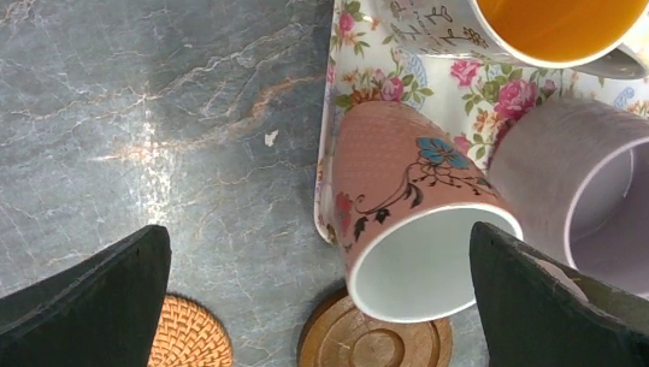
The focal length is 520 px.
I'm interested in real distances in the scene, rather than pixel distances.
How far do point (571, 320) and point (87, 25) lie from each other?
27.1 cm

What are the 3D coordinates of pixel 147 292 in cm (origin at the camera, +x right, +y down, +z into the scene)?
(-4.4, 2.7, 13.0)

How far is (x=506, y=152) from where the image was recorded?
1.090ft

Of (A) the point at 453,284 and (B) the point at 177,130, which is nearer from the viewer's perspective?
(A) the point at 453,284

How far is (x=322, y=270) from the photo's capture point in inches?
13.52

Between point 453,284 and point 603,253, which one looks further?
point 603,253

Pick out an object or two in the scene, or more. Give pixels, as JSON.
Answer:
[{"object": "pink cup", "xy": [407, 228]}]

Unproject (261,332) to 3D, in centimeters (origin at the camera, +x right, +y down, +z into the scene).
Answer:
(-4.1, 9.8, 34.7)

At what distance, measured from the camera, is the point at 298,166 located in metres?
0.320

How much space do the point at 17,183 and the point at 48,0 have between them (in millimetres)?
101

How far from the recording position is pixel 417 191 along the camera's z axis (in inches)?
8.20

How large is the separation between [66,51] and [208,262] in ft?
0.478

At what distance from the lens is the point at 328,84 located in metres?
0.302

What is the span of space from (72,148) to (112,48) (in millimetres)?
60

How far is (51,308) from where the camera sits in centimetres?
8.6

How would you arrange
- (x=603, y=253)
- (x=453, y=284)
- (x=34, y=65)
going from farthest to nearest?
(x=603, y=253) > (x=34, y=65) > (x=453, y=284)

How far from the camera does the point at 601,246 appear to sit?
1.044ft

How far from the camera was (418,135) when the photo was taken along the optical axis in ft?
0.807
